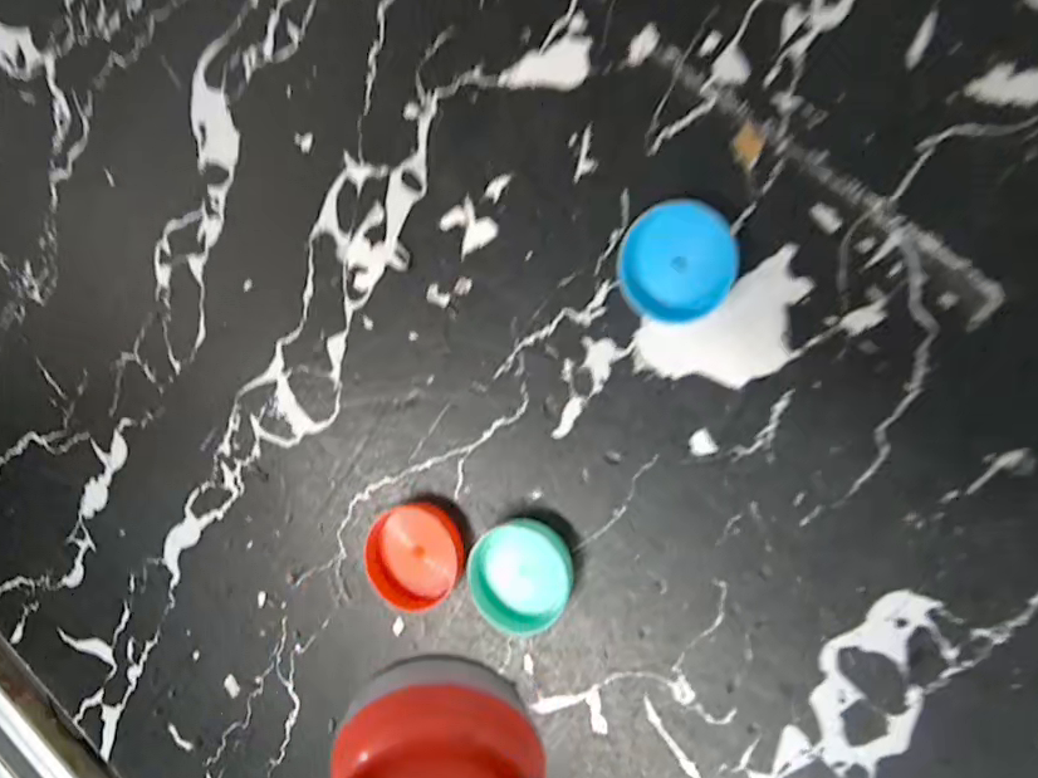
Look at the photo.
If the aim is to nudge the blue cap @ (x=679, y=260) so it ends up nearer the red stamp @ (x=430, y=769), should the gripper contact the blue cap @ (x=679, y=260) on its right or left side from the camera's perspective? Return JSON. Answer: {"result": "right"}
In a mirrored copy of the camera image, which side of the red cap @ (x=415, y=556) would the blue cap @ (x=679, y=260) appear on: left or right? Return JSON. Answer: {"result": "left"}
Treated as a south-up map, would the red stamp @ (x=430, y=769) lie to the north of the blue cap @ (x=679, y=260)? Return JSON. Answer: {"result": "yes"}
